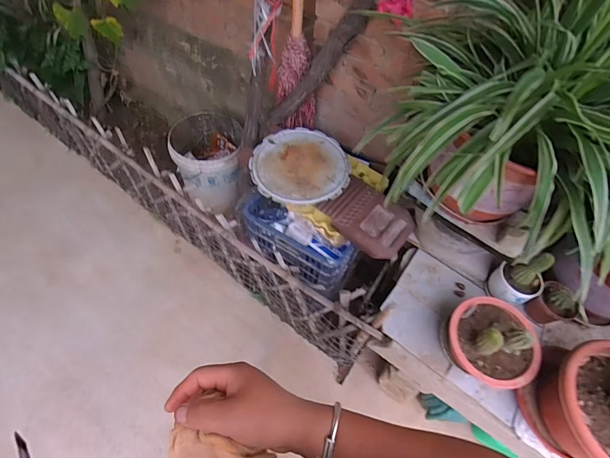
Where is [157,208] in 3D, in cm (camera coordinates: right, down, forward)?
(-63.9, -9.0, 147.6)

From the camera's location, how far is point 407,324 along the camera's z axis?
911 mm

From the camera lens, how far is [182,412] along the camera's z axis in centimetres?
29.2

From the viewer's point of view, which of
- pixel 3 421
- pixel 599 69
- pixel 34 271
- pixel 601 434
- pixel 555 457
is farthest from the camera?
pixel 34 271

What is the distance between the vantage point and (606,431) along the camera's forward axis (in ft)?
2.247

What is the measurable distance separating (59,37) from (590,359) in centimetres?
231.6

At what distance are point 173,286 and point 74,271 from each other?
16.05 inches

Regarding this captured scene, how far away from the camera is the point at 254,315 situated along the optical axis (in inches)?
51.86

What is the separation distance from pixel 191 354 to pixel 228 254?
0.383 meters

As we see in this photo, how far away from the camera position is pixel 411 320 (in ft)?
3.002

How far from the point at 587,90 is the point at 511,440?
0.790 m

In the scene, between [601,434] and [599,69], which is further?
[601,434]

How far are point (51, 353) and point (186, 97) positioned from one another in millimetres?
1287

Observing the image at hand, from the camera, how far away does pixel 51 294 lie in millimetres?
1287

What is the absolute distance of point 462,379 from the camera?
85.4 centimetres

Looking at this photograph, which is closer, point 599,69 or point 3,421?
point 599,69

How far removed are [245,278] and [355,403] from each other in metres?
0.599

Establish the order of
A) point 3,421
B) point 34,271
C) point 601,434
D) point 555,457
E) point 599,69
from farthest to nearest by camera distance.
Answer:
point 34,271 → point 3,421 → point 555,457 → point 601,434 → point 599,69

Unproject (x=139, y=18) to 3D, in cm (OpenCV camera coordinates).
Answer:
(-78.2, -99.5, 160.5)

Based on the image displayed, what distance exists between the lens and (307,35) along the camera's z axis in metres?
1.056

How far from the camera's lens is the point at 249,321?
130.9 centimetres

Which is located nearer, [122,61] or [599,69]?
[599,69]

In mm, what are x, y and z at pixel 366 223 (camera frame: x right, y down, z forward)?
(180, -17, 987)
